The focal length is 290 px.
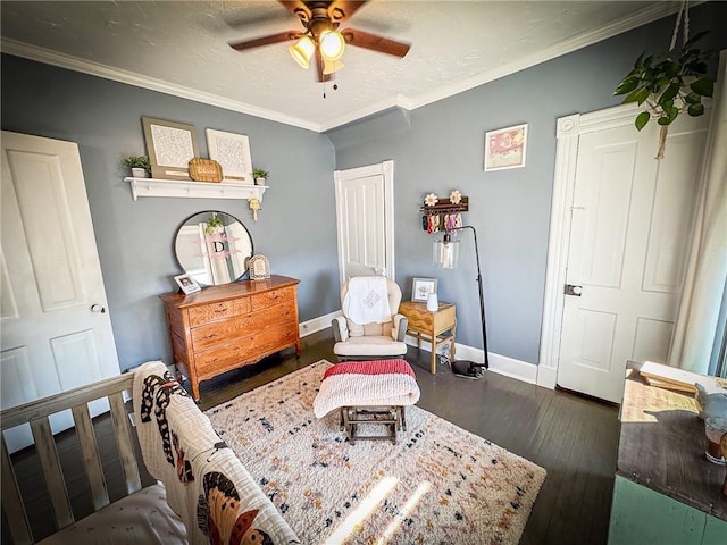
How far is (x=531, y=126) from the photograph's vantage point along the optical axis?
7.66 feet

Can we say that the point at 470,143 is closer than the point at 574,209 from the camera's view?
No

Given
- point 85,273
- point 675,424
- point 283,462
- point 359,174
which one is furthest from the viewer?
point 359,174

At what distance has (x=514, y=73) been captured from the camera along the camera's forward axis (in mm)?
2336

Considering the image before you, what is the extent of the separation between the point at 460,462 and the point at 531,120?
2.54 m

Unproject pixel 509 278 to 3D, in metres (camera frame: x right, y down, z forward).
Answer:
(1.31, 0.06, 2.62)

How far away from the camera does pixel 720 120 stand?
147 centimetres

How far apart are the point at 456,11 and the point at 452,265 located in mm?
1846

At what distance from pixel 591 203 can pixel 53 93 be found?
153 inches

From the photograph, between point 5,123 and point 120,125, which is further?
point 120,125

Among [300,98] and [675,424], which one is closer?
[675,424]

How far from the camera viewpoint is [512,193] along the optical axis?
2.50 meters

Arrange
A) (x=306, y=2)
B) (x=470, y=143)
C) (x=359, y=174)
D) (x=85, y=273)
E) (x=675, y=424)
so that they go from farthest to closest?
(x=359, y=174), (x=470, y=143), (x=85, y=273), (x=306, y=2), (x=675, y=424)

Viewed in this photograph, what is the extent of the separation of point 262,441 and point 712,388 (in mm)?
2358

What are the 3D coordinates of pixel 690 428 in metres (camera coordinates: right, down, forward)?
(1.19, 0.57, 1.06)

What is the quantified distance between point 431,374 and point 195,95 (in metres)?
3.35

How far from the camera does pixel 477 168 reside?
266 cm

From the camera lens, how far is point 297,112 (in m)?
3.20

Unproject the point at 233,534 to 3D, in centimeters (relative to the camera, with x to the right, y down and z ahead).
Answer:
(-31, 62, 69)

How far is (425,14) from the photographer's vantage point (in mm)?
1688

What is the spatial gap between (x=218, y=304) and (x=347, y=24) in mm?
2244

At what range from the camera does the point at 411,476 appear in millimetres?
1668

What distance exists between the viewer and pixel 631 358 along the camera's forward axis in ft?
6.95
